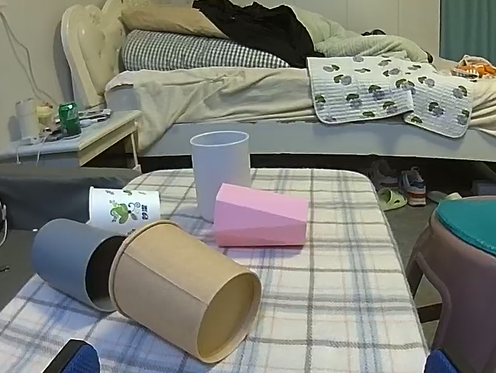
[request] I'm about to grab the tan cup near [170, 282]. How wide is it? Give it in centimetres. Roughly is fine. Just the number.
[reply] 7
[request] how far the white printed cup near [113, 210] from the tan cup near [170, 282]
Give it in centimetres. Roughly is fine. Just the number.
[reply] 19
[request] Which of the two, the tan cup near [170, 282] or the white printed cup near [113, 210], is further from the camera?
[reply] white printed cup
